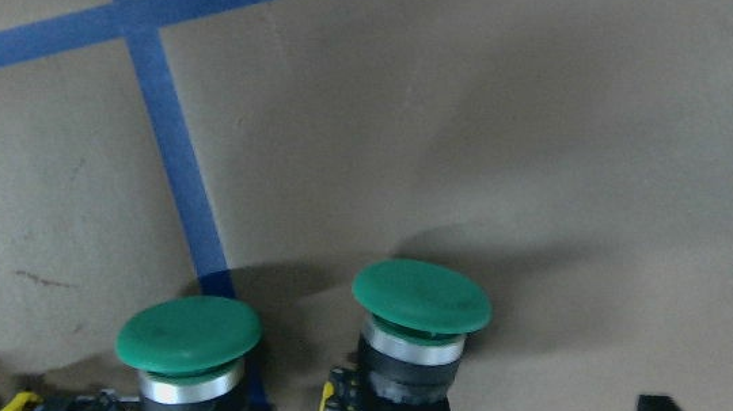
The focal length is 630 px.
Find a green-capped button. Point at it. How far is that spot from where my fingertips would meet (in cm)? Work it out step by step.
Where the fingertips would meet: at (447, 405), depth ≈ 16.0 cm
Green-capped button: at (182, 337), depth ≈ 16.5 cm
Ahead = object depth − fingertip depth = 16.5 − 16.0 = 0.5 cm
Right of the fingertips ≈ -6.9 cm
Down from the fingertips ≈ -1.6 cm
Total distance = √(ahead² + right² + down²) = √(0.5² + (-6.9)² + (-1.6)²) = 7.1 cm
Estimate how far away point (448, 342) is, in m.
0.167
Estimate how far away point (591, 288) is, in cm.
19.5
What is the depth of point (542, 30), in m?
0.183
